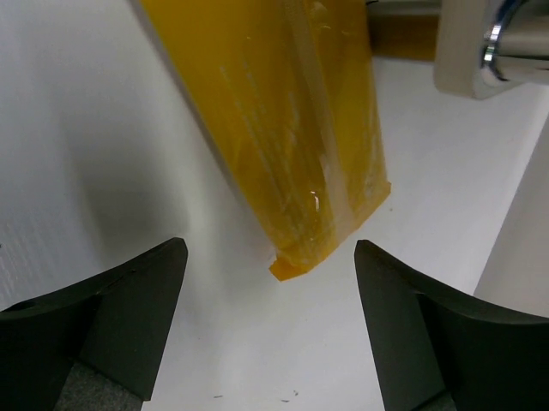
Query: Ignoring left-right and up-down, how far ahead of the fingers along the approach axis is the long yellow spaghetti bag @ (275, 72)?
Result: 32 millimetres
